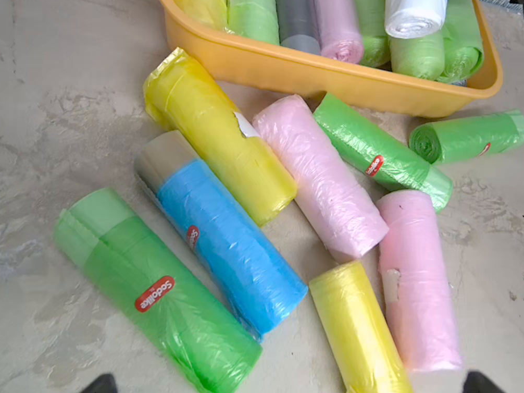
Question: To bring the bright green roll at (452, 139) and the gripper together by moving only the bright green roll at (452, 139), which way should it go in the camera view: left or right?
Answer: left

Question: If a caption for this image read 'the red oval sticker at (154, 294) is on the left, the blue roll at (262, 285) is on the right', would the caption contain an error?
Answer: no

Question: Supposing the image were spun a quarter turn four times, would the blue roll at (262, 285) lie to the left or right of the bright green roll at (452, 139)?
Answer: left

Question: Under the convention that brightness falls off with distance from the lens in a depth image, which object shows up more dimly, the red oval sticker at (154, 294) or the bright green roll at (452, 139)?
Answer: the bright green roll

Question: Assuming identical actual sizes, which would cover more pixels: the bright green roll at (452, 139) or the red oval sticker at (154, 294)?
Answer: the red oval sticker

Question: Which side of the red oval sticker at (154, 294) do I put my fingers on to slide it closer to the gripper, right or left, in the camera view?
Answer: left

